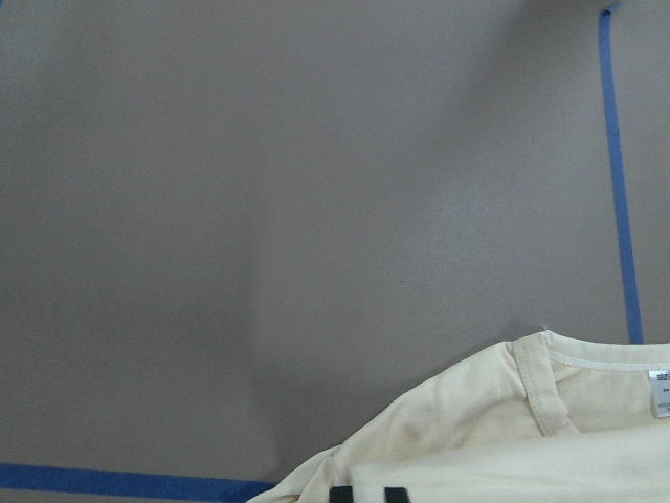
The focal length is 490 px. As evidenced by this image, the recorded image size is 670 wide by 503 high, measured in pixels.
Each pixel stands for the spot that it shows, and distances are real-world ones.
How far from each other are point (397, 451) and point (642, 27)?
0.37 meters

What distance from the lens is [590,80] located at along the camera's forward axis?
1.134ft

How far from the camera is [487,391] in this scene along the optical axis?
25.8cm

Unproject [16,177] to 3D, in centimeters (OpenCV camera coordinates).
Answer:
(-16.3, -3.9, 24.7)

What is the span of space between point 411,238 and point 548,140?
0.405ft

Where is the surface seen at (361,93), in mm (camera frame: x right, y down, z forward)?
(16, -100, 304)

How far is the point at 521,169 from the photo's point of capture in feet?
1.02

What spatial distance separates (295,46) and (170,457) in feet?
0.80

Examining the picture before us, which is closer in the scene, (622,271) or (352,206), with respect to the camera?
(352,206)

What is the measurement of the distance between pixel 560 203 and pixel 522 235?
0.04 m

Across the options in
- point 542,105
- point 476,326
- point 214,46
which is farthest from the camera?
point 542,105

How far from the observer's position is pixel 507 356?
265mm

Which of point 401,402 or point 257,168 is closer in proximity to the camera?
point 401,402

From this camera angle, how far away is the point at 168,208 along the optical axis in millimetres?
258

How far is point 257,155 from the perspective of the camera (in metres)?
0.28

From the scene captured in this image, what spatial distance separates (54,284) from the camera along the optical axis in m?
0.23

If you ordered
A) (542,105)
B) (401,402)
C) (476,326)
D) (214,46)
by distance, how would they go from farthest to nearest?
(542,105)
(214,46)
(476,326)
(401,402)

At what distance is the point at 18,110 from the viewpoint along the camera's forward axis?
0.845ft

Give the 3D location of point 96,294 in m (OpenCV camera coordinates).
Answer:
(-0.117, 0.020, 0.238)

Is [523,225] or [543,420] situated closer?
[543,420]

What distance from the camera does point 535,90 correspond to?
0.33m

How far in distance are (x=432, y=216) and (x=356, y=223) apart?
4.7 cm

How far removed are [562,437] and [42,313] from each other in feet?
0.85
